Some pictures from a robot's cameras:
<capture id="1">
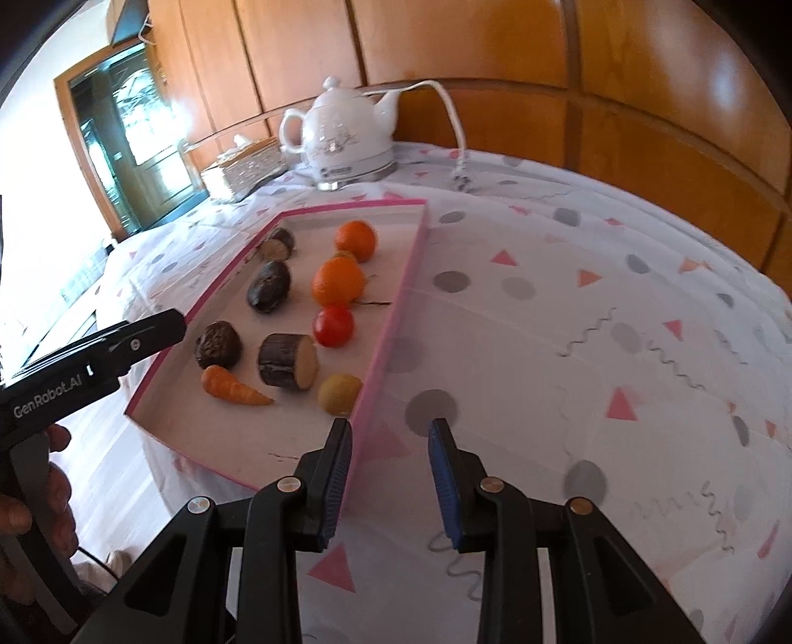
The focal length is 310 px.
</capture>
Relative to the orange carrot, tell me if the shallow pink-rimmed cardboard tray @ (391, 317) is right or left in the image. right
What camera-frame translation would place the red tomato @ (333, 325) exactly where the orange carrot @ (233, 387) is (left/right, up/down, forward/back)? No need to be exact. left 68mm, down 42mm and back 15mm
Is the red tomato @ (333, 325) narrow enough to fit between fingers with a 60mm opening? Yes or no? yes
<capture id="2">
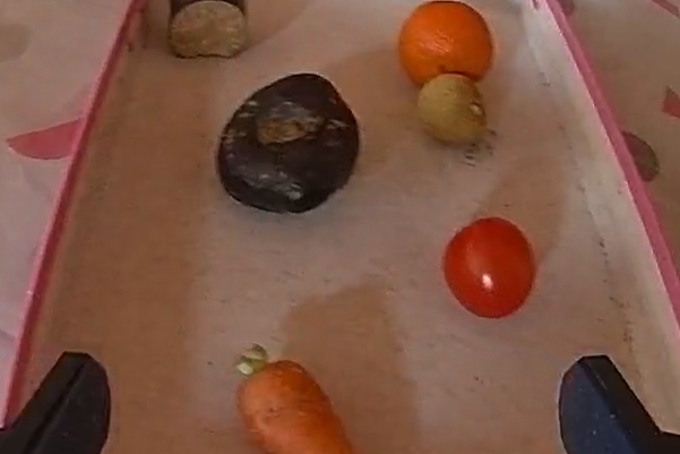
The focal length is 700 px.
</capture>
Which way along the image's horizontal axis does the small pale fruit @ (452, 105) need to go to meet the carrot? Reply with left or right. left
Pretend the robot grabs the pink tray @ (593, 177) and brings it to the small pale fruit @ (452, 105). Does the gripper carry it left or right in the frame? left
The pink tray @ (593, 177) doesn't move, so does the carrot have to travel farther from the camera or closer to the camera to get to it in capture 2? farther
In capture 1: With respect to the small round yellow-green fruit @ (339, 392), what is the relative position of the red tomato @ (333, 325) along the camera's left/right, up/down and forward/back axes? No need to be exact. left 11mm, up 39mm and forward 39mm
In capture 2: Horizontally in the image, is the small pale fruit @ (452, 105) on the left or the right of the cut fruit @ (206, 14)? right
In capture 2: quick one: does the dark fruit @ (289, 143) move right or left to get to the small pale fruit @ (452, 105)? right
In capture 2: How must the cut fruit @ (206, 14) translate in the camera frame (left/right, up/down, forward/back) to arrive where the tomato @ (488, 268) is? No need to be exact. right 97mm, down 92mm and back 68mm
